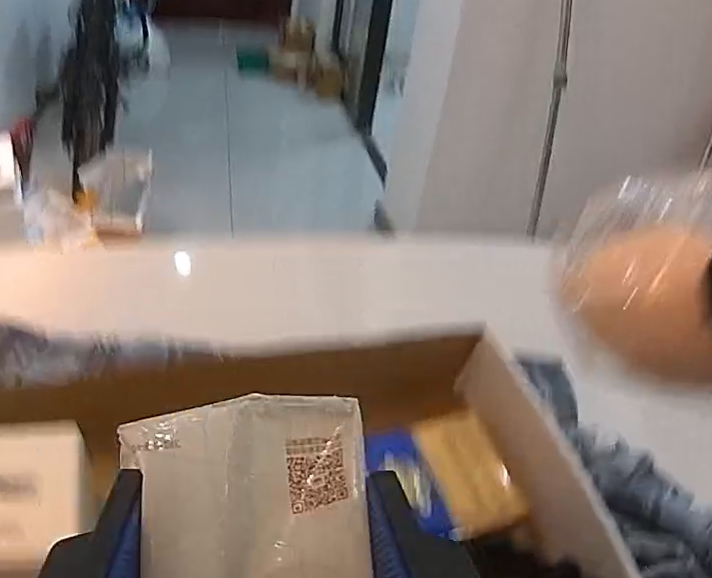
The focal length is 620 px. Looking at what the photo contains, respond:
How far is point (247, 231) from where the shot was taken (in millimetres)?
1823

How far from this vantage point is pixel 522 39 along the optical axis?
132.3 cm

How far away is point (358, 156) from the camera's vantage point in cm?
238.0

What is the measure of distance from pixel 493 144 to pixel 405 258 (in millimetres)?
1155

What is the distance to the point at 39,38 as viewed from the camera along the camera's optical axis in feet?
7.09

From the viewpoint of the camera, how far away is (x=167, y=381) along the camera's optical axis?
0.753 ft

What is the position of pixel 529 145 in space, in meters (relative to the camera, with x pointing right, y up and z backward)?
(0.445, 0.362, -1.482)

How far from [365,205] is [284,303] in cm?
174.4

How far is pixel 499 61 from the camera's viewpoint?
135.1 centimetres

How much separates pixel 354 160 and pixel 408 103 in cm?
70.8

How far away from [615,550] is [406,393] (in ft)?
0.40

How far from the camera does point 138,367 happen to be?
221mm

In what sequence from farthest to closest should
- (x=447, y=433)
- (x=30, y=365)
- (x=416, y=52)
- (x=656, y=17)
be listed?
(x=416, y=52) > (x=656, y=17) > (x=30, y=365) > (x=447, y=433)

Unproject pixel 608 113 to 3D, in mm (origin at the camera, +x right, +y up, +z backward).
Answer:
(678, 464, -1484)

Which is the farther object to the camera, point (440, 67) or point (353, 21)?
point (353, 21)

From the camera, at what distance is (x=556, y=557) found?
21.7cm

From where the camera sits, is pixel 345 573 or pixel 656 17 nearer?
pixel 345 573
